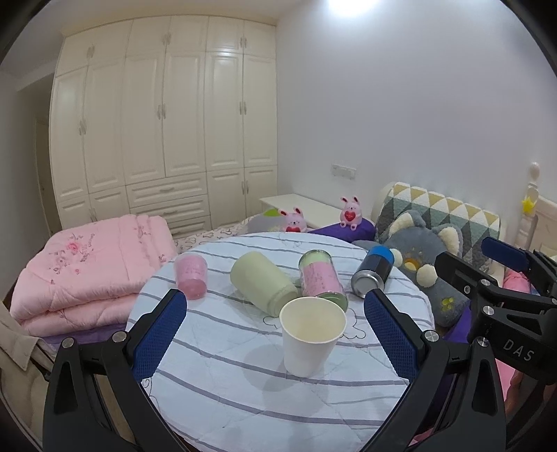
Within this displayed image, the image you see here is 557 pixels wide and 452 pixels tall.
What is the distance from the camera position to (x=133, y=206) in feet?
5.492

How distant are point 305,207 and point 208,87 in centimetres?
146.6

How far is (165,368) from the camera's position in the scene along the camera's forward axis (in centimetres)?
21.4

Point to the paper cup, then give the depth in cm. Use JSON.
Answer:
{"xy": [312, 336], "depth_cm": 24.3}

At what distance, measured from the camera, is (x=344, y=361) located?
23.5cm

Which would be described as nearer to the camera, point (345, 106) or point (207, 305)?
point (207, 305)

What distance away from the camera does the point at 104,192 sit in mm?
1482

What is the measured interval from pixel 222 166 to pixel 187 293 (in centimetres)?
185.4

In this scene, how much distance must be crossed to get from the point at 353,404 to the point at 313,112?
75.05 inches

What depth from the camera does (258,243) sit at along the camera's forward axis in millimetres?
570

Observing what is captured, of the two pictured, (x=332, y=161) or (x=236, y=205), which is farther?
(x=236, y=205)

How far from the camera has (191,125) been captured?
1721 millimetres

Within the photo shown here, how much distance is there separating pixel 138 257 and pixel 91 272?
0.815 feet

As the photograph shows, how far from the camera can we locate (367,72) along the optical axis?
1.077 meters

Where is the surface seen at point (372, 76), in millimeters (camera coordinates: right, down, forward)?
(662, -1025, 1055)

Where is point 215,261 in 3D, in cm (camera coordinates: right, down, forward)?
(-13.4, 7.5, 47.9)

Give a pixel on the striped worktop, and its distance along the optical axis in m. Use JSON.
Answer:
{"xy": [223, 376], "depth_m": 0.217}

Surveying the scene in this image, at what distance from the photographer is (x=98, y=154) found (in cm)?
134.3

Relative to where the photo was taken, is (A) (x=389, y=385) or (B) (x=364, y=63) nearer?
(A) (x=389, y=385)
